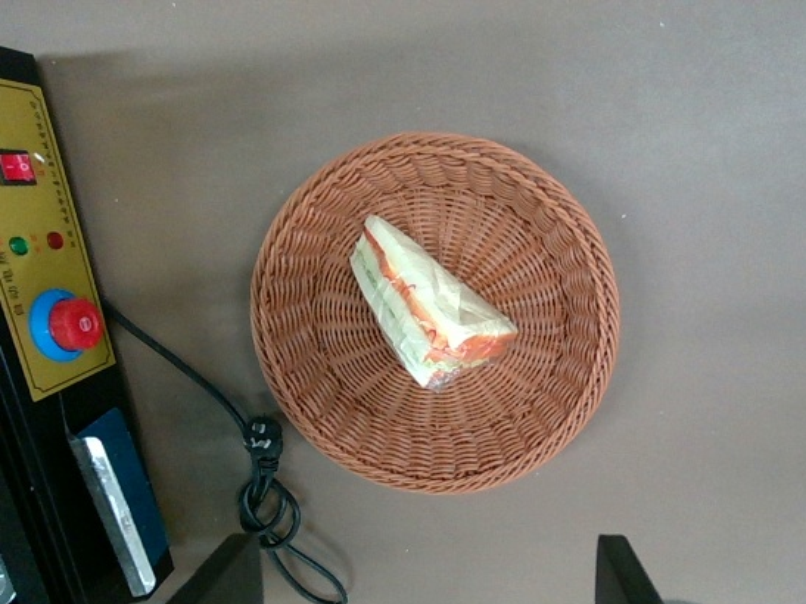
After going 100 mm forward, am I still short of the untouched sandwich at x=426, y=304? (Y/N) Y
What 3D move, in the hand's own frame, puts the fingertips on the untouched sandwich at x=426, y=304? left by 2.0 cm, up by 5.2 cm, forward by 24.2 cm
